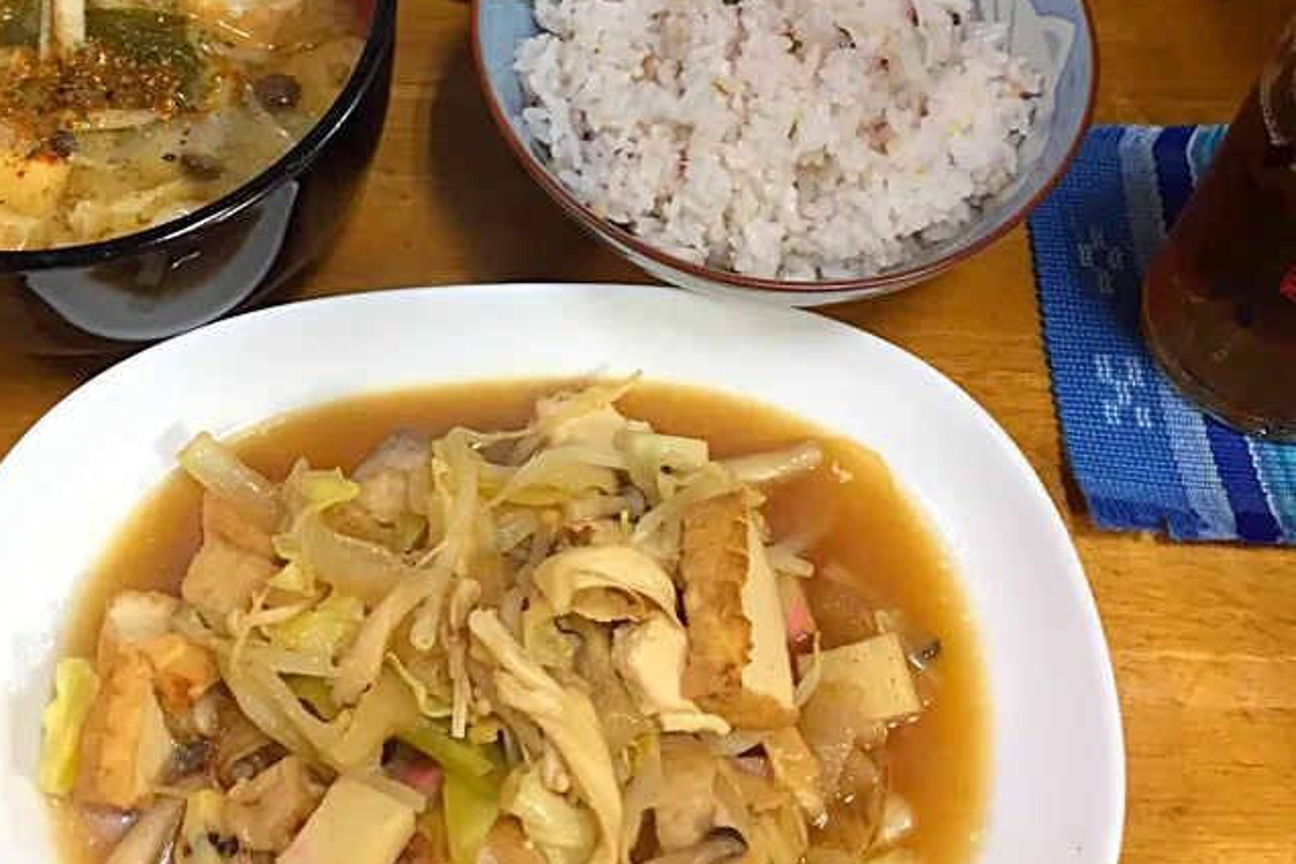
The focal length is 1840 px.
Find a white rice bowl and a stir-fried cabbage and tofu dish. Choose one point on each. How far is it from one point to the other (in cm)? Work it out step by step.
White rice bowl: pixel (773, 86), depth ~ 41.3 cm
Stir-fried cabbage and tofu dish: pixel (494, 750), depth ~ 34.4 cm
Gap across the image ~ 14.1 cm
Depth gap = 41.3 - 34.4 = 6.9 cm
Distance = sqrt(gap across the image**2 + depth gap**2) = sqrt(14.1**2 + 6.9**2) = 15.7 cm
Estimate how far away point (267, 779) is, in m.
0.344
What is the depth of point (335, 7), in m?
0.414
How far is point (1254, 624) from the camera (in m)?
0.382
